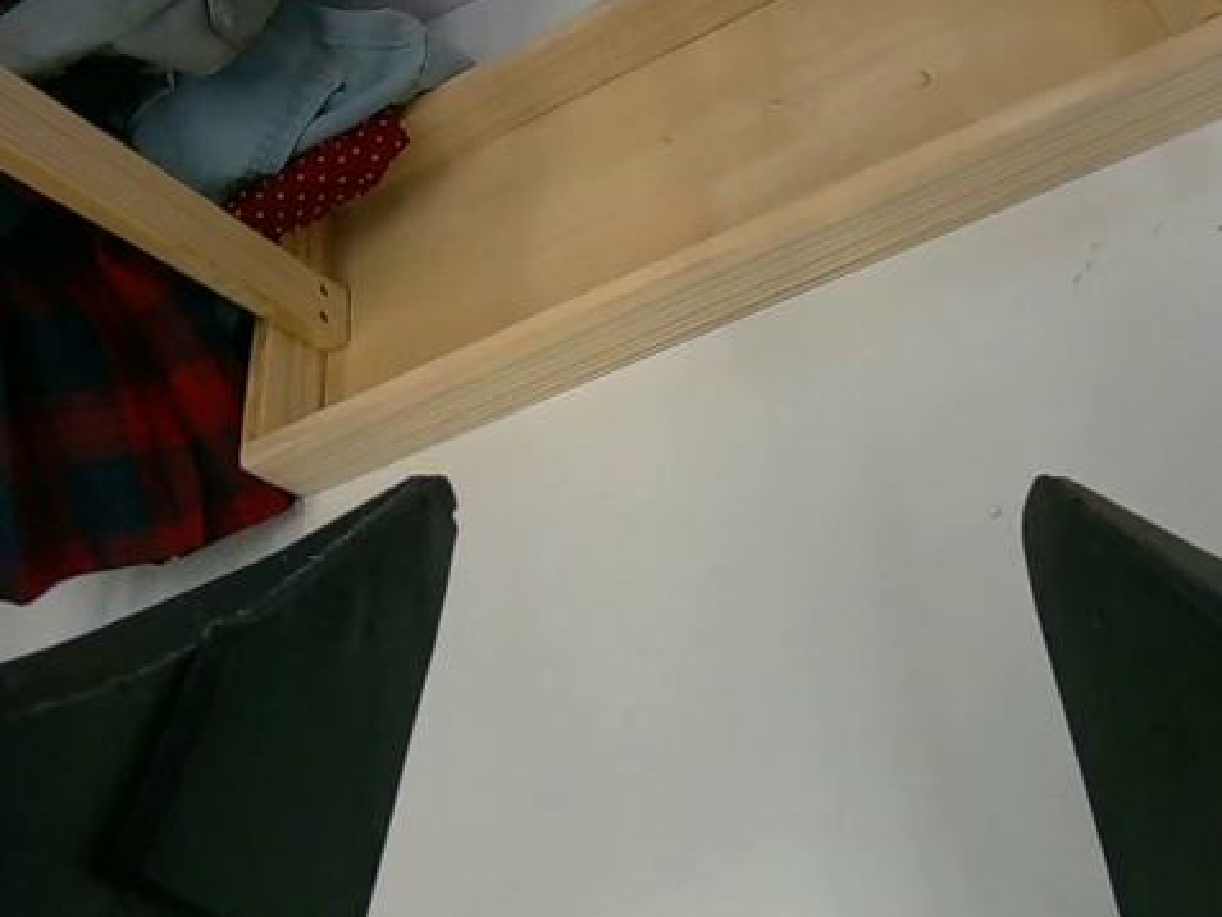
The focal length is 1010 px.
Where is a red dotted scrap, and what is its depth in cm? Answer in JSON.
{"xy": [316, 170], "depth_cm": 62.4}
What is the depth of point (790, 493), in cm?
48.1
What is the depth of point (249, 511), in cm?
57.9
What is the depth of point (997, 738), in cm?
39.6
